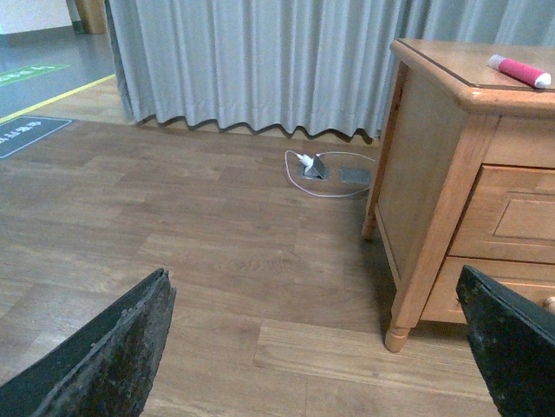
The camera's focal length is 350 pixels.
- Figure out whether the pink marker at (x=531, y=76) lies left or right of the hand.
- Right, no doubt.
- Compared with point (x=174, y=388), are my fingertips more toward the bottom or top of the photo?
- The fingertips are nearer the top of the photo than point (x=174, y=388).
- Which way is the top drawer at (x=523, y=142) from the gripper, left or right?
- Right, judging by the image.
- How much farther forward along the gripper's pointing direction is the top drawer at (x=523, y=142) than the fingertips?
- That'd be 323 mm.
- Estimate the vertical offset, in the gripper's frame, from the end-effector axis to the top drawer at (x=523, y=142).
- Move 67 mm down.
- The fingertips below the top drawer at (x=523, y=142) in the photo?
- Yes.
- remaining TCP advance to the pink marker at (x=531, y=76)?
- 332 mm or so.
